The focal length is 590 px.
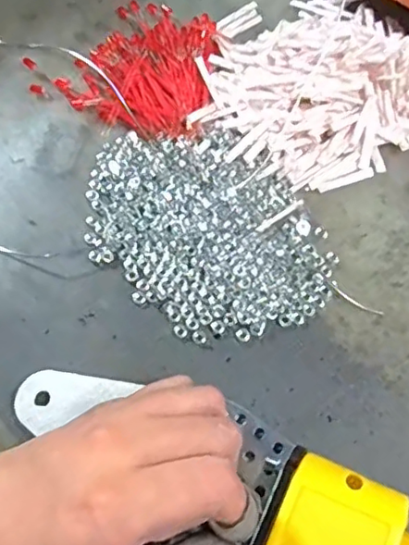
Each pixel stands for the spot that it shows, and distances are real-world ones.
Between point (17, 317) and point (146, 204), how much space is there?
0.095 meters

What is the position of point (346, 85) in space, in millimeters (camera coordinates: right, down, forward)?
(86, -113, 348)

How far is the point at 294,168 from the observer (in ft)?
1.123

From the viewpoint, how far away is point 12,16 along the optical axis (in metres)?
0.412

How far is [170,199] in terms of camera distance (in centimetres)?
34.4

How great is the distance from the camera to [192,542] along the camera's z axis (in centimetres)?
23.8

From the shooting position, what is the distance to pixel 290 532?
0.761ft

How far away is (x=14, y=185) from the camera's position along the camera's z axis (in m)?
0.364

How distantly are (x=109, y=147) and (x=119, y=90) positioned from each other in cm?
3.9

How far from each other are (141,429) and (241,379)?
0.288 feet

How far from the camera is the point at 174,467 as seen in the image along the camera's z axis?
0.718 feet

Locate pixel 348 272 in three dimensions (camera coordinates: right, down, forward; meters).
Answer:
(0.081, 0.000, 0.325)

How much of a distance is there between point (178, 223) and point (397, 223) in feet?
0.418

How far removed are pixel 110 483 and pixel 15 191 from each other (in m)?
0.209

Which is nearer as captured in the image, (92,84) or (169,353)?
(169,353)

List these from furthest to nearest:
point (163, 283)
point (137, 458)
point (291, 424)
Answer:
point (163, 283) > point (291, 424) > point (137, 458)

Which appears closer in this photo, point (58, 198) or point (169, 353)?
point (169, 353)

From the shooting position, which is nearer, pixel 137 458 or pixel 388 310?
pixel 137 458

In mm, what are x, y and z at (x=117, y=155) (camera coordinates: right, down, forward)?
(-52, -70, 359)

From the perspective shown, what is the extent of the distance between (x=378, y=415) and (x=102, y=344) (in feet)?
0.491

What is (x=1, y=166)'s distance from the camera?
1.204ft

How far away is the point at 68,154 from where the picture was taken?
36.9 centimetres

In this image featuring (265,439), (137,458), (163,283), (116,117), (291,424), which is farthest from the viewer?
(116,117)
